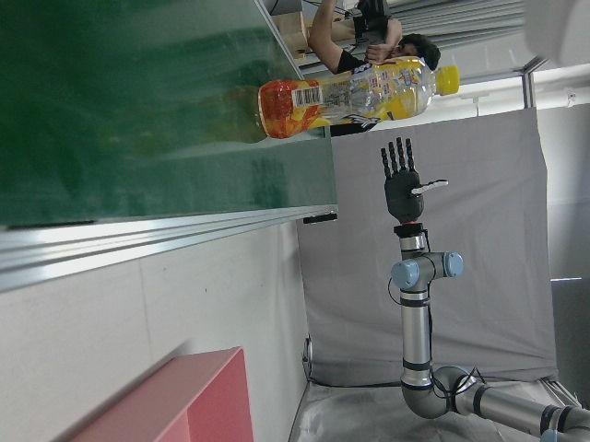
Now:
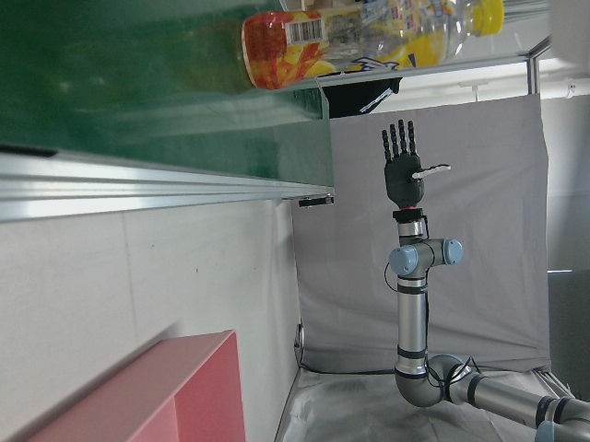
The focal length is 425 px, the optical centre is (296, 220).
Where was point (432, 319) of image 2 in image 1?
[438, 330]
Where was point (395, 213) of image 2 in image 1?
[396, 228]
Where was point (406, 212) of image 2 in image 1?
[406, 227]
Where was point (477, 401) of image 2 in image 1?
[483, 412]
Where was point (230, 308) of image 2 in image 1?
[238, 324]
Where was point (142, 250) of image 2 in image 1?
[155, 274]
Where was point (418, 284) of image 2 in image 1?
[421, 297]
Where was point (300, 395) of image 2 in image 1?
[310, 409]
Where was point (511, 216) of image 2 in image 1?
[512, 227]
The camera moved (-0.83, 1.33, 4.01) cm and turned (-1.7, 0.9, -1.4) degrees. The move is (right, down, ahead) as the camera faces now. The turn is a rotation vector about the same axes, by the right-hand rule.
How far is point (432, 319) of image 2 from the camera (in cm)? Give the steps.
In image 1: (438, 330)
Lens distortion: small
With the camera's turn undone = (438, 330) rotated by (1.7, -0.9, 1.4) degrees = (427, 319)
Disparity in x = 427 - 432 = -5 px, too small to triangulate
Estimated depth ≈ 161.5 cm
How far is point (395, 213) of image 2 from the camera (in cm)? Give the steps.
In image 1: (396, 228)
Lens distortion: small
With the camera's turn undone = (396, 228) rotated by (1.7, -0.9, 1.4) degrees = (389, 218)
Disparity in x = 389 - 395 = -6 px, too small to triangulate
Estimated depth ≈ 124.2 cm
